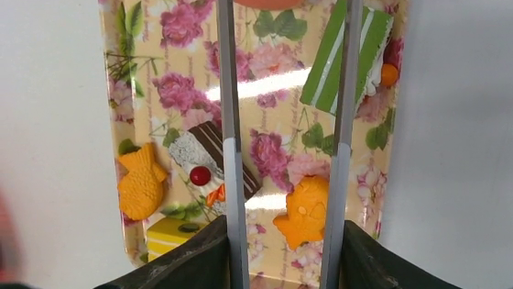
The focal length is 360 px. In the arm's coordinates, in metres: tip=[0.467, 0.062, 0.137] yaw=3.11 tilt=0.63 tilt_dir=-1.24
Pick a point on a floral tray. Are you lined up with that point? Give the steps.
Floral tray: pixel (158, 4)
Where the gripper would land if lowered vertically: (328, 158)
Offset right in the picture ≈ -0.130 m
Offset up in the picture ≈ 0.108 m
Picture right, in the arm's axes = (cos(yaw), sin(yaw)) = (cos(3.11), sin(3.11)) = (-1.000, 0.032)
Picture up, in the arm's axes = (-sin(yaw), cos(yaw)) = (-0.032, -1.000)
Move = offset right × picture right + offset up × picture up = -0.130 × (-1.000, 0.032) + 0.108 × (-0.032, -1.000) = (0.127, -0.112) m
Target = tip + move = (0.467, 0.062) + (0.127, -0.112) = (0.594, -0.050) m
Distance to move = √(0.127² + (-0.112)²) = 0.169 m
Lined up (within 0.02 m)? 0.169 ≥ 0.02, so no
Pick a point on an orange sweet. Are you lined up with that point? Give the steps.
Orange sweet: pixel (302, 226)
Where the gripper would land if lowered vertically: (328, 158)
Offset right in the picture ≈ -0.015 m
Offset up in the picture ≈ -0.047 m
Picture right, in the arm's axes = (cos(yaw), sin(yaw)) = (cos(3.11), sin(3.11)) = (-1.000, 0.032)
Picture up, in the arm's axes = (-sin(yaw), cos(yaw)) = (-0.032, -1.000)
Move = offset right × picture right + offset up × picture up = -0.015 × (-1.000, 0.032) + (-0.047) × (-0.032, -1.000) = (0.017, 0.047) m
Target = tip + move = (0.467, 0.062) + (0.017, 0.047) = (0.484, 0.109) m
Distance to move = √(0.017² + 0.047²) = 0.050 m
Lined up (within 0.02 m)? 0.050 ≥ 0.02, so no
